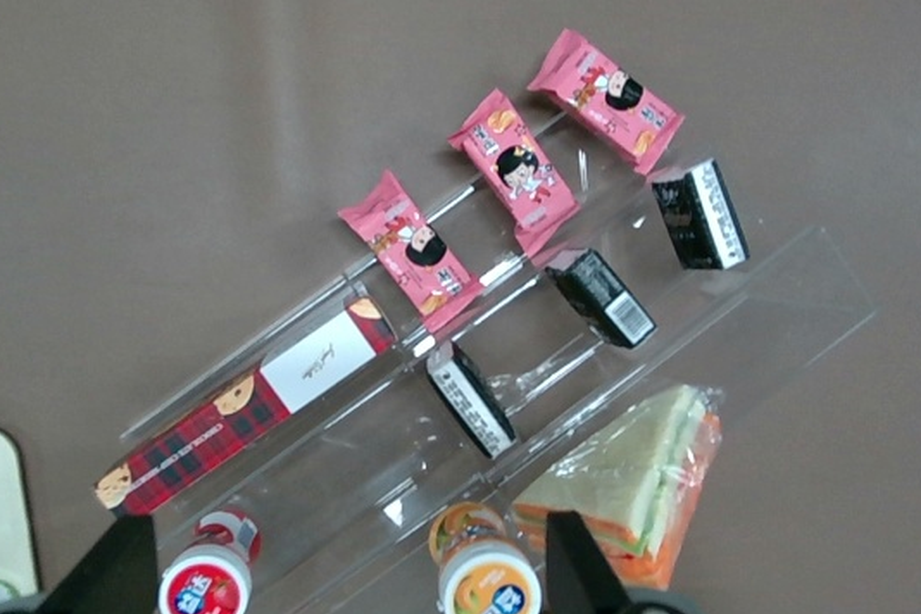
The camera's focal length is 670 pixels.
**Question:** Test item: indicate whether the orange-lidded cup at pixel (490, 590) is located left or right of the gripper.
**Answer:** right

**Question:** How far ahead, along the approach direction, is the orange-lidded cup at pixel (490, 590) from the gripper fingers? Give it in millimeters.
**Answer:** 192

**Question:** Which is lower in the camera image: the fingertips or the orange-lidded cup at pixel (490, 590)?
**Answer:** the orange-lidded cup at pixel (490, 590)

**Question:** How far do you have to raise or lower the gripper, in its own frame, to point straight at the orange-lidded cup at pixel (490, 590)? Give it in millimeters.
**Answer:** 136 down

